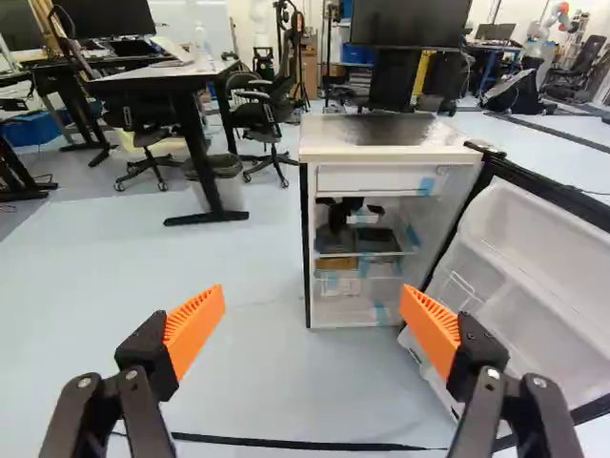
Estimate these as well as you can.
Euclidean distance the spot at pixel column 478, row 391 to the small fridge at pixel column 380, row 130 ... 67 centimetres
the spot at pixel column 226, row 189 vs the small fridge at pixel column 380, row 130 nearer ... the small fridge at pixel column 380, row 130
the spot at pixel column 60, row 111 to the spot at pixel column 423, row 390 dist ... 470 centimetres
